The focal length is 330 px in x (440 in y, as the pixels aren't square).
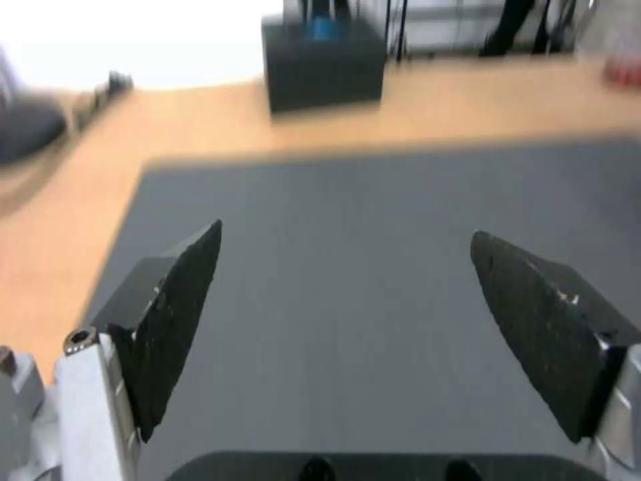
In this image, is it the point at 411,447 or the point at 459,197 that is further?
the point at 459,197

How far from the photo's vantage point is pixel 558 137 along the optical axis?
0.547 metres

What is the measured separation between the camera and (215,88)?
68.1 centimetres

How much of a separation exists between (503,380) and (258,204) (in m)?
0.326

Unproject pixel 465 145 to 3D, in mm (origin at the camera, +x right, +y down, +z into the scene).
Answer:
(240, -118, 534)

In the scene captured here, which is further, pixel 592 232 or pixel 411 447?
pixel 592 232

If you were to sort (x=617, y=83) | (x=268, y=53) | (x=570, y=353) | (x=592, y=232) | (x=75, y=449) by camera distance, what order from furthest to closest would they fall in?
(x=617, y=83)
(x=268, y=53)
(x=592, y=232)
(x=570, y=353)
(x=75, y=449)

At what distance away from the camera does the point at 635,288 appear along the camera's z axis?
0.356 m

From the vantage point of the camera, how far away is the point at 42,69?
0.639 metres

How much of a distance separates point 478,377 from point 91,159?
0.596m

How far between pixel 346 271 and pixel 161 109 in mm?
471

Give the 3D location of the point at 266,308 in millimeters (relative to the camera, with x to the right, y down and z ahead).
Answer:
(-57, 53, 347)

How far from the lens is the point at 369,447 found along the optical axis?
0.266 metres

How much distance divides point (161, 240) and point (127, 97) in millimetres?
379

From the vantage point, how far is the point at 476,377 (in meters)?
0.300

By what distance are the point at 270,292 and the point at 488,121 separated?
469 mm

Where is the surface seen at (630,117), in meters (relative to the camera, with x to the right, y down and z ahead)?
(0.575, -0.172, 0.595)

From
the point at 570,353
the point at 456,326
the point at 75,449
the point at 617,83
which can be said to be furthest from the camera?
the point at 617,83

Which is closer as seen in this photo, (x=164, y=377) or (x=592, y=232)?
(x=164, y=377)

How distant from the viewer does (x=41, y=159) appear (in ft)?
1.721

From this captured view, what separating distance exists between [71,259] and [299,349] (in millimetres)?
300

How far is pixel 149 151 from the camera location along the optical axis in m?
0.539

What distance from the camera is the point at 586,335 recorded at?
0.257 feet
